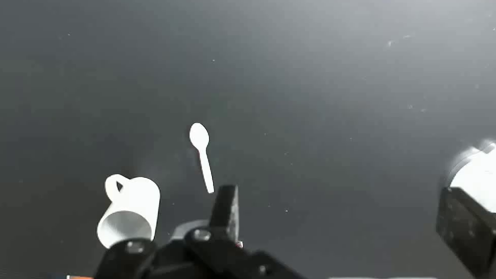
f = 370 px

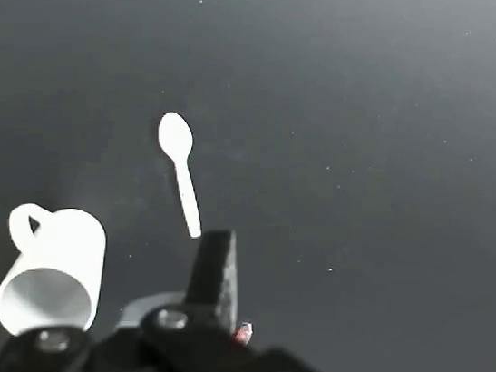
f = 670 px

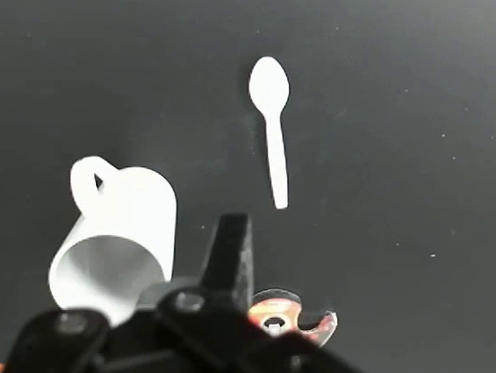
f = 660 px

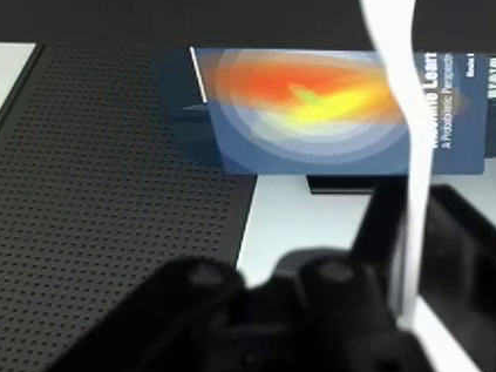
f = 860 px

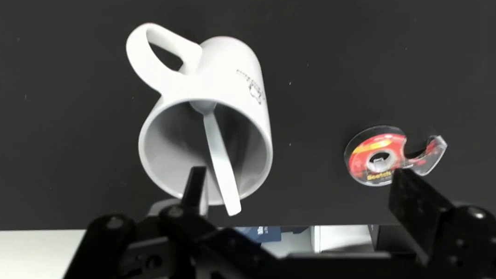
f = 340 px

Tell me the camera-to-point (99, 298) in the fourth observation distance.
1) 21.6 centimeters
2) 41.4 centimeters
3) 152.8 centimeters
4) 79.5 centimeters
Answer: 4) 79.5 centimeters
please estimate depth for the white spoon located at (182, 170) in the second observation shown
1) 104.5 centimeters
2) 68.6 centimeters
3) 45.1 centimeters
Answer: 2) 68.6 centimeters
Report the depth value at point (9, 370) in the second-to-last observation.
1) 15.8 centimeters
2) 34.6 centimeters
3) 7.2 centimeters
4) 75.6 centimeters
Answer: 4) 75.6 centimeters
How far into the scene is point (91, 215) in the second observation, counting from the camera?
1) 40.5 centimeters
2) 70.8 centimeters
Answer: 2) 70.8 centimeters
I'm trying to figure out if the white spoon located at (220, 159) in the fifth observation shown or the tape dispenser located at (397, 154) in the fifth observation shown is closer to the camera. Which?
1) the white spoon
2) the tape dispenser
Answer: 1) the white spoon
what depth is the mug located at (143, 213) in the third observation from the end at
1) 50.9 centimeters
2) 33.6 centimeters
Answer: 1) 50.9 centimeters
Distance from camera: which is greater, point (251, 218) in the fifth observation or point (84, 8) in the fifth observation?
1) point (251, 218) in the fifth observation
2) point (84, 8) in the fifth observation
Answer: 1) point (251, 218) in the fifth observation
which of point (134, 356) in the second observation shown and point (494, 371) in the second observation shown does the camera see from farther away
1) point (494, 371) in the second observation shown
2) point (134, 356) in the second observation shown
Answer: 1) point (494, 371) in the second observation shown
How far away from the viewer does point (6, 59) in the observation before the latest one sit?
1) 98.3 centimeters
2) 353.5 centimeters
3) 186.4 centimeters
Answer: 1) 98.3 centimeters
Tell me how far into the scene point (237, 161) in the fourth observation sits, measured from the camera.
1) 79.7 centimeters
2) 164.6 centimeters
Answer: 1) 79.7 centimeters
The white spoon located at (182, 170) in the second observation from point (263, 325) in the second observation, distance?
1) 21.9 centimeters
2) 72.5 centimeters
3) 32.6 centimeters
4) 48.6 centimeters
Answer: 1) 21.9 centimeters
